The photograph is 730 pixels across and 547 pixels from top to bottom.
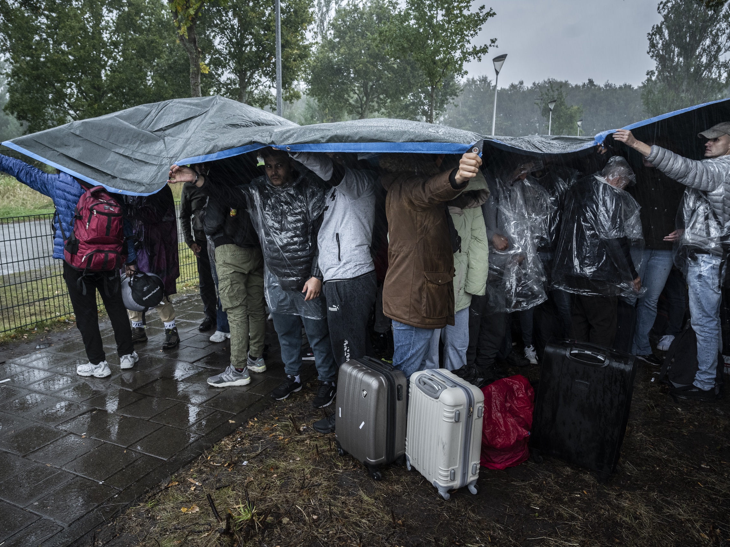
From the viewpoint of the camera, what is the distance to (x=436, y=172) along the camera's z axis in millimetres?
2855

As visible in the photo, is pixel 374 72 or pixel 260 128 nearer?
pixel 260 128

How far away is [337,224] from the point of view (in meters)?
3.28

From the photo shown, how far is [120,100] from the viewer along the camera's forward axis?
75.0 feet

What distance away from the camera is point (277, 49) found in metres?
10.3

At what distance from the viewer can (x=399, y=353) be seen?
3131mm

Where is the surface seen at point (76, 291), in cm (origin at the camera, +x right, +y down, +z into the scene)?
(-247, 16, 399)

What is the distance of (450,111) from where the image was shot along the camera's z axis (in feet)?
259

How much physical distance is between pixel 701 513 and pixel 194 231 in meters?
4.64

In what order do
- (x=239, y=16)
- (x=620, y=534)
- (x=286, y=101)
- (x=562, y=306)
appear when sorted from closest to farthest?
(x=620, y=534), (x=562, y=306), (x=239, y=16), (x=286, y=101)

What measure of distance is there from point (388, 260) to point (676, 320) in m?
3.33

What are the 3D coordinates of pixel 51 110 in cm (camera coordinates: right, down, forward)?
(-1533, -797, 2280)

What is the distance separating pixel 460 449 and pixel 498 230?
195cm

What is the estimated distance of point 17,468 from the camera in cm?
290

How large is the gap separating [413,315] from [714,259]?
2.47 metres

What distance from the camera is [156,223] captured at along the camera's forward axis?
4.58 metres

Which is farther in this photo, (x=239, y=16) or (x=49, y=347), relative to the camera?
(x=239, y=16)

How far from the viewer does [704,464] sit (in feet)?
9.86

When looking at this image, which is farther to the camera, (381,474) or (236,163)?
(236,163)

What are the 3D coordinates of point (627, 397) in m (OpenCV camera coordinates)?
(1.47, 0.69, 2.66)

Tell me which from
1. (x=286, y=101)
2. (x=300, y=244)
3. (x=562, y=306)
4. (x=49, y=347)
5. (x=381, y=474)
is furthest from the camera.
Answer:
(x=286, y=101)

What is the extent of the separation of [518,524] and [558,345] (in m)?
1.07

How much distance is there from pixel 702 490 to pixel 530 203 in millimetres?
2201
